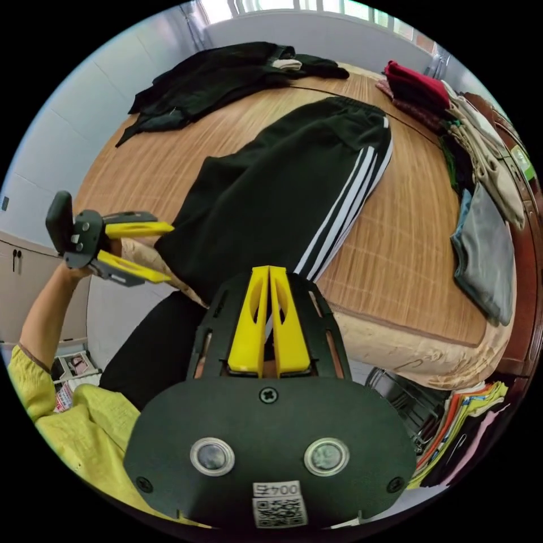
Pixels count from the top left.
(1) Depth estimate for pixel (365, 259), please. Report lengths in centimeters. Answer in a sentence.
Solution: Along the camera's viewing axis, pixel (365, 259) is 26.5 centimeters out.
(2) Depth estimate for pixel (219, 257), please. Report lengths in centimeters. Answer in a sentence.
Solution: Along the camera's viewing axis, pixel (219, 257) is 27.6 centimeters out.
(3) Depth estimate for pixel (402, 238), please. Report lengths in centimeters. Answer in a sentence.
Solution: Along the camera's viewing axis, pixel (402, 238) is 26.1 centimeters out.
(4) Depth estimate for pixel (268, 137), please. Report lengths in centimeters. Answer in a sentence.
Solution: Along the camera's viewing axis, pixel (268, 137) is 28.7 centimeters out.
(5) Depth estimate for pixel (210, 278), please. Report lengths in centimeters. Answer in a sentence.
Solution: Along the camera's viewing axis, pixel (210, 278) is 27.0 centimeters out.
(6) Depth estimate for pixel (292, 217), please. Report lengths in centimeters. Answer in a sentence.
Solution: Along the camera's viewing axis, pixel (292, 217) is 26.9 centimeters out.
